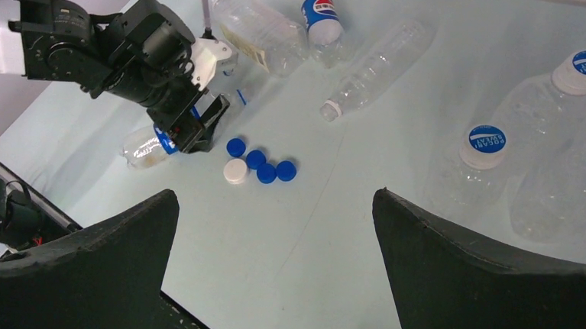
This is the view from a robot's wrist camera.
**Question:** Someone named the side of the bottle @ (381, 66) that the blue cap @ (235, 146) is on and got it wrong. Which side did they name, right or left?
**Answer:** right

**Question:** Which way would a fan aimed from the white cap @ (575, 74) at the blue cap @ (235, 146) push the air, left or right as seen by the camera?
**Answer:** left

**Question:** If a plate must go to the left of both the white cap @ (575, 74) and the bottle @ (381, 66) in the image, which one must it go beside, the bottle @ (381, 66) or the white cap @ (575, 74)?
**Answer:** the bottle

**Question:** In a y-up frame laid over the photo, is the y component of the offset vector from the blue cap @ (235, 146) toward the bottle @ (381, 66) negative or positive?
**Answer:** positive

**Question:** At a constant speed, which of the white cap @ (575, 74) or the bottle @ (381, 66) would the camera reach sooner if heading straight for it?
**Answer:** the white cap

